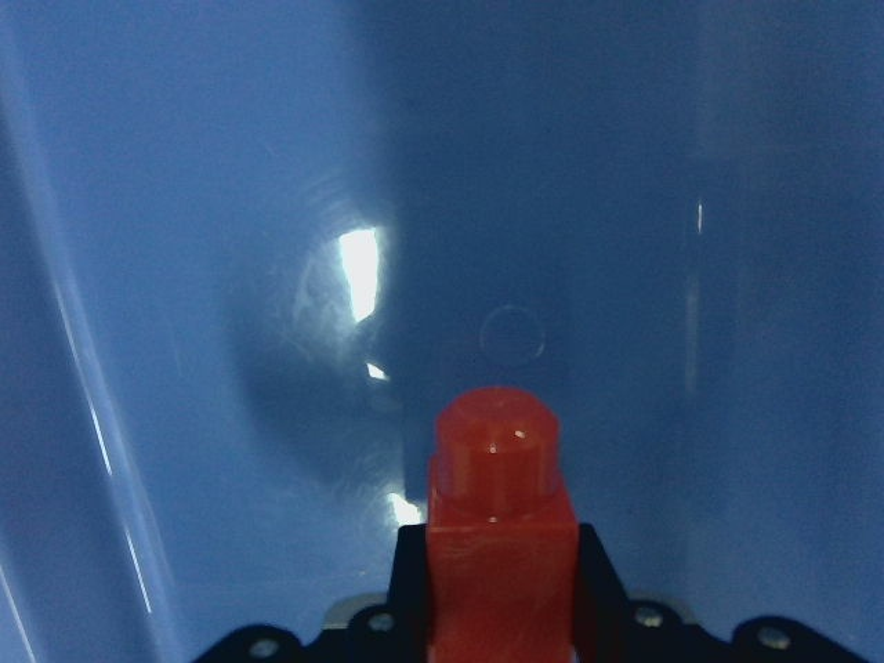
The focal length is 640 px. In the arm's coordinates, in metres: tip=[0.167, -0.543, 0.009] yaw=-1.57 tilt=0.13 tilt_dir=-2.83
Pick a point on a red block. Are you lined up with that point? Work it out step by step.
Red block: pixel (497, 554)
Going straight down, the gripper lands at: (489, 535)
Offset right in the image ≈ -0.003 m
Offset up in the image ≈ 0.020 m (as if seen from straight overhead; perspective puts the point's pixel below the landing spot)
Image right, in the arm's axes = (cos(yaw), sin(yaw)) = (cos(-1.57), sin(-1.57)) = (0.001, -1.000)
Image up, in the arm's axes = (-sin(yaw), cos(yaw)) = (1.000, 0.001)
Move = offset right × image right + offset up × image up = -0.003 × (0.001, -1.000) + 0.020 × (1.000, 0.001) = (0.020, 0.003) m
Target = tip + move = (0.167, -0.543) + (0.020, 0.003) = (0.187, -0.540) m
Length of the move = √(0.020² + 0.003²) = 0.02022 m
Lined up (within 0.02 m)? 0.02022 ≥ 0.02, so no
